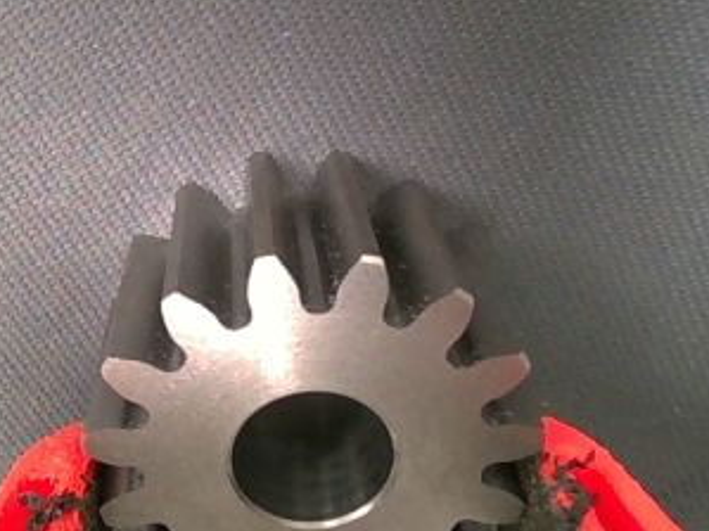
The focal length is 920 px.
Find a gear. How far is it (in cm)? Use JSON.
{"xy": [366, 439], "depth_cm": 9.0}
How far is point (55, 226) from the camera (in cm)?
10.1
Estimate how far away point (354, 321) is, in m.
0.076
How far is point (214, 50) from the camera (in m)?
0.093
